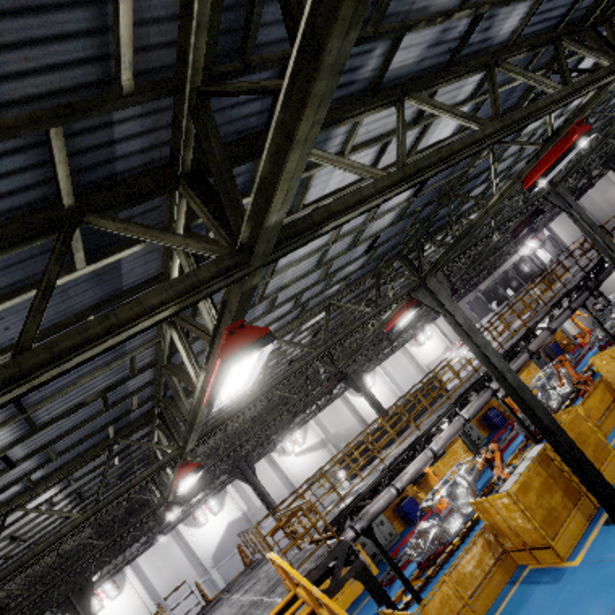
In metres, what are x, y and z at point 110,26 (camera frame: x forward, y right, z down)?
(3.14, -1.11, -1.64)

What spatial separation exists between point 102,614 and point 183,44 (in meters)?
39.6

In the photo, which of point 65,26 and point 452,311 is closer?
point 65,26

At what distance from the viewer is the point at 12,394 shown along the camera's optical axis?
3.52 meters

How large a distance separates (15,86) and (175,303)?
1641 mm

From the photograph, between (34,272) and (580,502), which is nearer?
(34,272)

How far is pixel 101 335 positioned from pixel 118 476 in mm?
12410

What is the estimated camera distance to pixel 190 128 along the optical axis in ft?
13.3

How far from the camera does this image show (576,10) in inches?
299

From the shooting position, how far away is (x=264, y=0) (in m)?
3.54

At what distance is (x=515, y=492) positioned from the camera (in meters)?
13.5

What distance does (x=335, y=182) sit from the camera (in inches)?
286

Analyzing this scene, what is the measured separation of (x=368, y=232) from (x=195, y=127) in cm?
708

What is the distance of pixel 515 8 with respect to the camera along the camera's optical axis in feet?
20.3

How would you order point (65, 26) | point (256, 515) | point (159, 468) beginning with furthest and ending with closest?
point (256, 515) → point (159, 468) → point (65, 26)

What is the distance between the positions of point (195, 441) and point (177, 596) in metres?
31.4

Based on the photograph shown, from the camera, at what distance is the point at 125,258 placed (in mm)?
5468

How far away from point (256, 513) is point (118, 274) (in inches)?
1472

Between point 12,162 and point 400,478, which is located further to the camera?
point 400,478

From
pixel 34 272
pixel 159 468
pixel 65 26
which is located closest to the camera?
pixel 65 26

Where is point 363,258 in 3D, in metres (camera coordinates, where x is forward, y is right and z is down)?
(12.35, 1.42, -1.20)

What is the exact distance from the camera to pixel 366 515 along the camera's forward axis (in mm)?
17274

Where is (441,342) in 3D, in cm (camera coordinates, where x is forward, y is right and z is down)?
(5034, 1358, 342)
